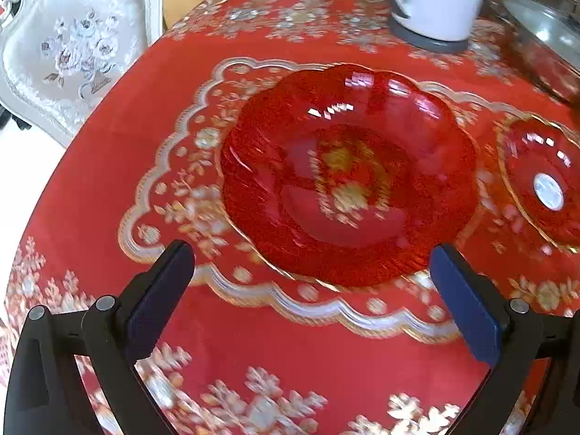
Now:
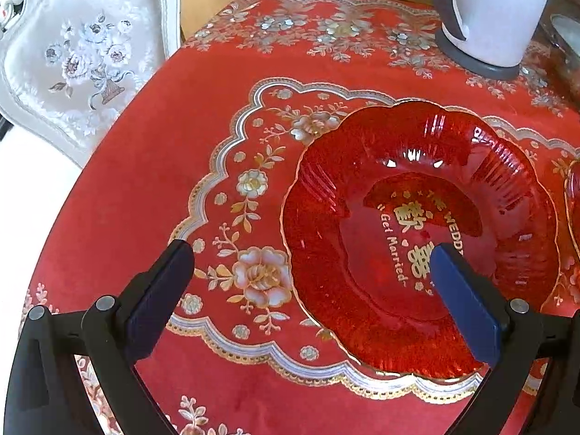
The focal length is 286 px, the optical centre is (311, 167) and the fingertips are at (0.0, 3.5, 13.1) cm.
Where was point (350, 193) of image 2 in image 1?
[284, 141]
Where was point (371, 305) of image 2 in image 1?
[295, 230]
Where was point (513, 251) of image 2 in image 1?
[437, 191]
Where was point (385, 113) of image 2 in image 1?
[316, 75]
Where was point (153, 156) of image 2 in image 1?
[128, 126]
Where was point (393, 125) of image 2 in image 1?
[323, 84]
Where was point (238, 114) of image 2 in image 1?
[201, 87]
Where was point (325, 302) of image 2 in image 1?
[257, 230]
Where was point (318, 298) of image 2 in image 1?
[251, 227]
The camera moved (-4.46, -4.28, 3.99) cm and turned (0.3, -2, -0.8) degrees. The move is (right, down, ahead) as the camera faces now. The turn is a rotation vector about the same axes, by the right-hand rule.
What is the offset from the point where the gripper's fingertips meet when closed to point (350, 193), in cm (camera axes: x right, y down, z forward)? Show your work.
Match in image 1: (284, 141)
Lens distortion: small
Without the rotation = (284, 141) rotated by (-0.3, 2, 0.8) degrees = (294, 142)
Parallax in x = 294 - 350 = -56 px
Pixels from centre = 294 - 311 = -17 px
Depth = (focal length * move right - pixels from centre * move ahead) / parallax = (286 * (-4.46) - (-17) * 3.99) / (-56) = (-1275.56 - (-67.83)) / (-56) = -1207.73 / (-56) = 21.6 cm
Right of the camera = (x - centre x) * depth / focal length = (350 - 311) * 21.6 / 286 = 2.9 cm
Down from the camera = (y - centre y) * depth / focal length = (193 - 167) * 21.6 / 286 = 2.0 cm
Offset = (right, down, depth) - fingertips = (2.9, 2.0, 21.6) - (0.0, 3.5, 13.1) = (2.9, -1.5, 8.5) cm
Between the fingers? no
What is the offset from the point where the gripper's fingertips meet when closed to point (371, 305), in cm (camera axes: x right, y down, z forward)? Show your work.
Match in image 1: (295, 230)
Lens distortion: too large to triangulate
Depth ≈ 16.9 cm
Right of the camera ≈ 3.9 cm
Down from the camera ≈ 9.0 cm
Offset = (right, down, depth) - fingertips = (3.9, 9.0, 16.9) - (0.0, 3.5, 13.1) = (3.9, 5.5, 3.8) cm
Between the fingers? no
